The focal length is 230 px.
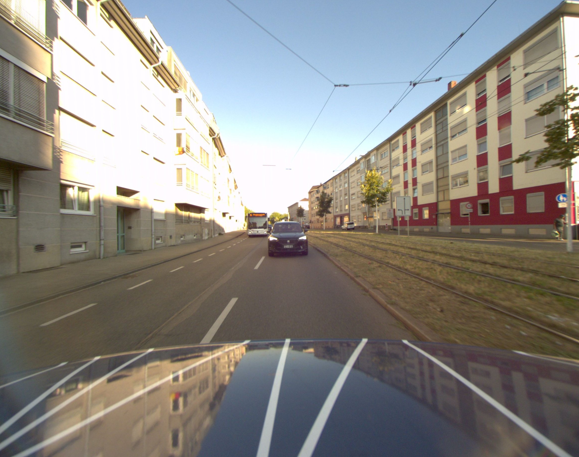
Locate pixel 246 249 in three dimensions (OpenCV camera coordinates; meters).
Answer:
(-2.85, 1.37, 15.12)

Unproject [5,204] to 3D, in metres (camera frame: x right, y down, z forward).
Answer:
(-8.88, -0.76, 7.05)

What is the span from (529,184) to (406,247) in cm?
1491

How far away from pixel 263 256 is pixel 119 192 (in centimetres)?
893

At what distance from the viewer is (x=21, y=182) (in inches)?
285

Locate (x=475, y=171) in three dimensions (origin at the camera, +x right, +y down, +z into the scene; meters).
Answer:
(18.50, -5.65, 22.62)

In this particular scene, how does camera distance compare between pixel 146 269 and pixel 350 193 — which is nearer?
pixel 146 269

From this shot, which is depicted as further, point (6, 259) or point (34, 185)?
point (34, 185)

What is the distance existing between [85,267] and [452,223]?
31.5 m

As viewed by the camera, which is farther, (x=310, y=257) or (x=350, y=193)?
(x=350, y=193)

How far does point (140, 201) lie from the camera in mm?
13223

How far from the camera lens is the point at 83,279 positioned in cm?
719

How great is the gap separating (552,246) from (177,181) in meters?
24.0

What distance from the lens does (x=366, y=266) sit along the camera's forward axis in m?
7.27

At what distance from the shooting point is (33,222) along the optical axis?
757cm

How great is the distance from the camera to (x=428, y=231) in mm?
28800

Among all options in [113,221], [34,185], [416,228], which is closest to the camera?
[34,185]

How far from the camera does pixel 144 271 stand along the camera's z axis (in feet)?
27.9

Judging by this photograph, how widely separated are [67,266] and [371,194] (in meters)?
24.7

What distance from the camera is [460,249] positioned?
1037 cm

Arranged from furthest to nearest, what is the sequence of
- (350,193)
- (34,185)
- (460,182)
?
(350,193)
(460,182)
(34,185)

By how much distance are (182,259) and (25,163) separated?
20.9 ft

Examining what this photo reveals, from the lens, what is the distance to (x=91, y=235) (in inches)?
391
